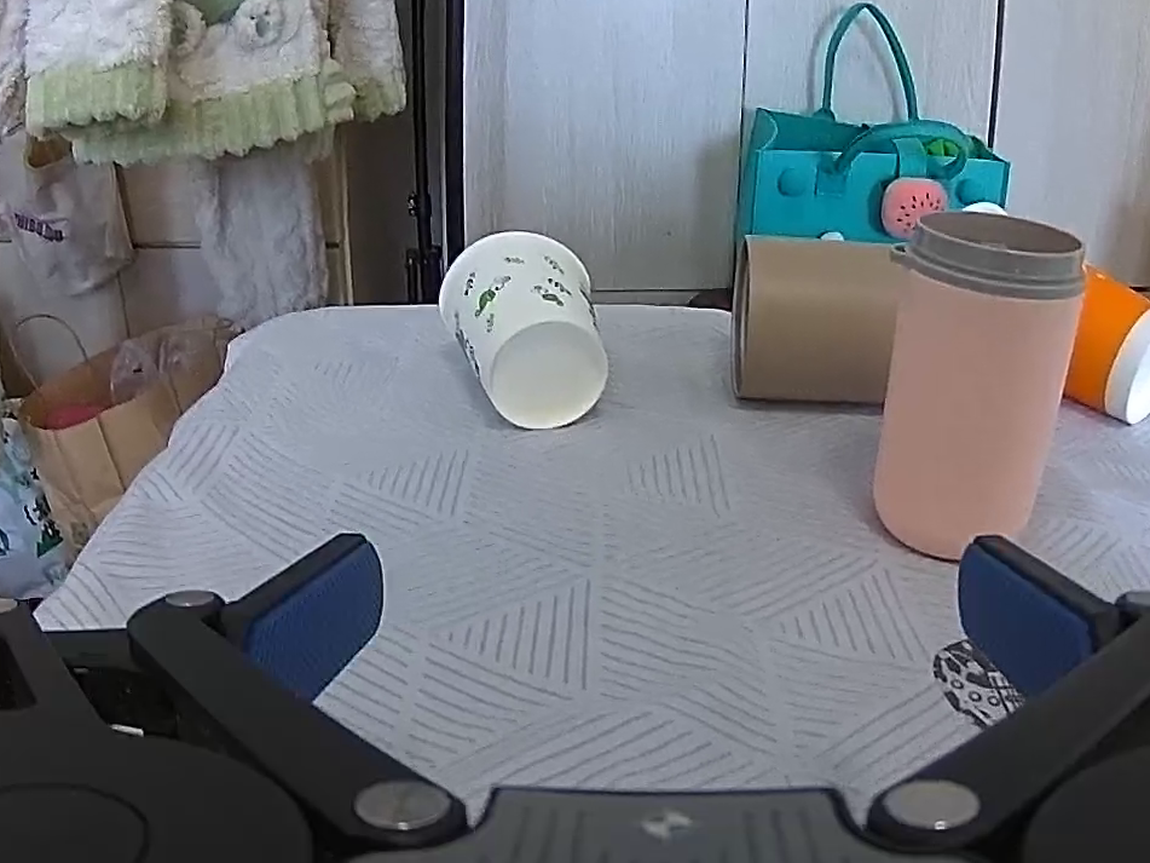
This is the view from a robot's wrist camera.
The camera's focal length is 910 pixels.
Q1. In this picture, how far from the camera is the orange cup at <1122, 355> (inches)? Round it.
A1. 15in from the camera.

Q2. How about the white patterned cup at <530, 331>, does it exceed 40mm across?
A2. yes

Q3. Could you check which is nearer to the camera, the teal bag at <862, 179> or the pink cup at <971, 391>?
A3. The pink cup is nearer the lens.

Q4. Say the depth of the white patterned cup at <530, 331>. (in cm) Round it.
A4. I'd say 36cm.

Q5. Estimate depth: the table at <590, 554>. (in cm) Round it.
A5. 30cm or so.

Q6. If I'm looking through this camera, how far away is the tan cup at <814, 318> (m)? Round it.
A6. Approximately 0.39m.

